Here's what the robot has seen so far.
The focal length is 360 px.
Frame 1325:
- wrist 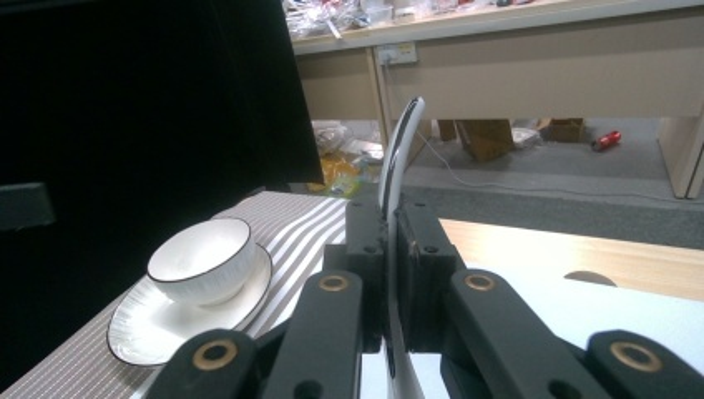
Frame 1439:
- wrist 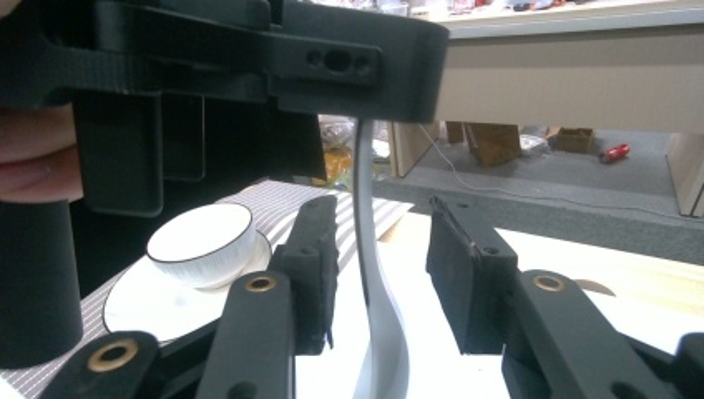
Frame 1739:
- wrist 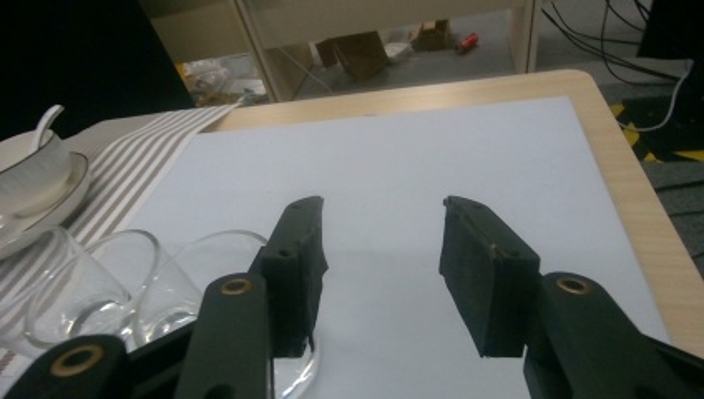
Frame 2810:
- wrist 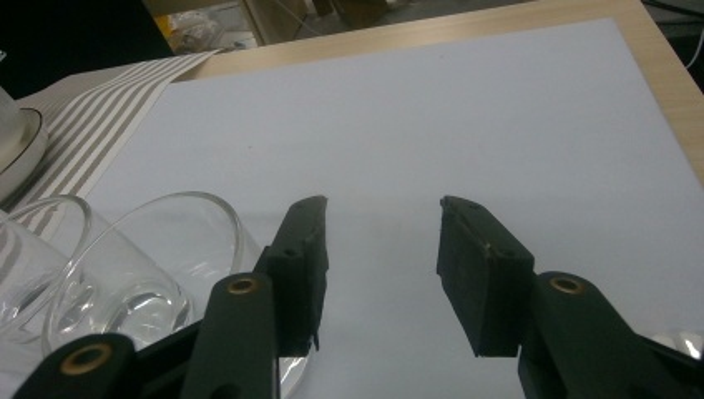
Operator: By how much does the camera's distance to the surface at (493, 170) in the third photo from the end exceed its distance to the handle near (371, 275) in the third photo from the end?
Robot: around 1.785 m
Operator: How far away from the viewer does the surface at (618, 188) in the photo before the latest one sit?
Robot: around 0.286 m
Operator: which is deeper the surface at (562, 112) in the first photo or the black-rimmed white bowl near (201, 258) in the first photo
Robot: the surface at (562, 112) in the first photo
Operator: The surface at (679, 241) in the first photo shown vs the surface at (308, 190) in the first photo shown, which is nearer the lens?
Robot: the surface at (679, 241) in the first photo shown
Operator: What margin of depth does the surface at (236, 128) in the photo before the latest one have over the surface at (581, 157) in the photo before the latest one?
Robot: around 0.214 m
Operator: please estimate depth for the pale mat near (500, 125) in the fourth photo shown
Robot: around 0.243 m
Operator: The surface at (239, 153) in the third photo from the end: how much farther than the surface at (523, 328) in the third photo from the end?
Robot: around 1.477 m
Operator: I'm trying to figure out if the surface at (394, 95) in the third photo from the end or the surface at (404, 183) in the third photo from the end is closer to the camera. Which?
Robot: the surface at (394, 95) in the third photo from the end
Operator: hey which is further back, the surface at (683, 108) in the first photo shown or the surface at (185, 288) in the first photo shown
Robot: the surface at (683, 108) in the first photo shown
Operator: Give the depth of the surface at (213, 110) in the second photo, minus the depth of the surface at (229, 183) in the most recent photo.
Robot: 1.095 m
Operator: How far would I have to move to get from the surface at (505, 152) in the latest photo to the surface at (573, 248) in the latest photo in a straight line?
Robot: around 0.075 m
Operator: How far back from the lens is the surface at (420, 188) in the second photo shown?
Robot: around 1.819 m
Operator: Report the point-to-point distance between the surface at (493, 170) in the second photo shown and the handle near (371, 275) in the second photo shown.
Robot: around 1.936 m
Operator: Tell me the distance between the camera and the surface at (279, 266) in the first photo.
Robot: around 0.457 m
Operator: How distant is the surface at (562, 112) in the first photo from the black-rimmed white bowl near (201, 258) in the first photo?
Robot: around 1.478 m
